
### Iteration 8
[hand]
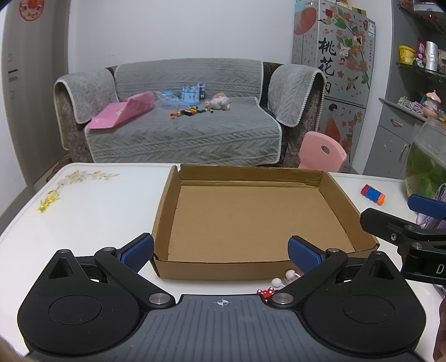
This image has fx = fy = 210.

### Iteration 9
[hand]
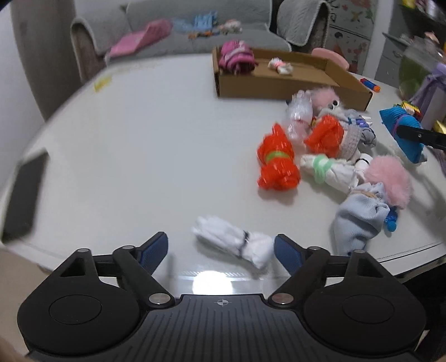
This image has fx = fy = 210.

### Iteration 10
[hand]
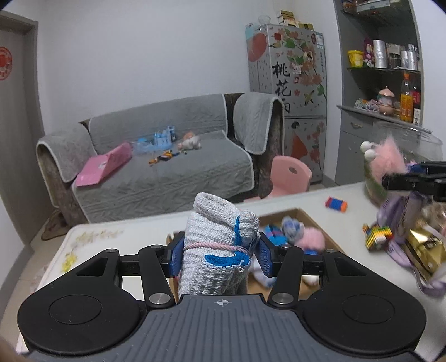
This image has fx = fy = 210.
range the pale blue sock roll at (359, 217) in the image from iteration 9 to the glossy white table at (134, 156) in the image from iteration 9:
26.7 centimeters
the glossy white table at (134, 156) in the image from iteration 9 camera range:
25.9 centimeters
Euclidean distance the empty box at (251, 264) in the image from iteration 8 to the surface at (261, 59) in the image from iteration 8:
168.1 centimeters
